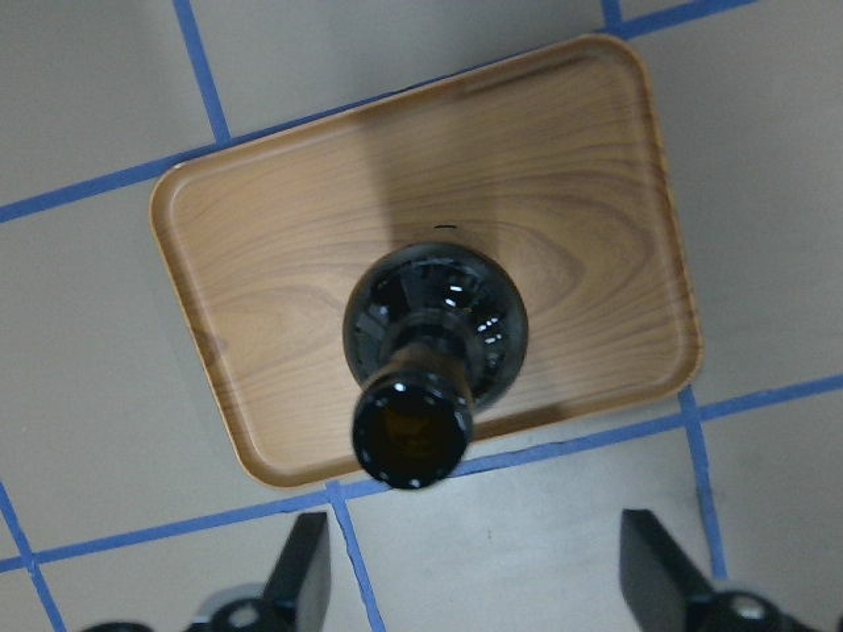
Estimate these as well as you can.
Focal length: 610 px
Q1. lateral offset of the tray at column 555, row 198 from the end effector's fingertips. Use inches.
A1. To be in line with the tray at column 555, row 198, the fingertips should slide 2.6 in to the right.

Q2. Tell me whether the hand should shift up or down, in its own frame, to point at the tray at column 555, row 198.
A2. To aim directly at the tray at column 555, row 198, the end effector must shift, in its own frame, up.

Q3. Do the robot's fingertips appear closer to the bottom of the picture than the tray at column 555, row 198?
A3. Yes.

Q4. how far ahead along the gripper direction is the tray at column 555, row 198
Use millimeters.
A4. Along the gripper's pointing direction, the tray at column 555, row 198 lies ahead of the fingertips by 221 mm.

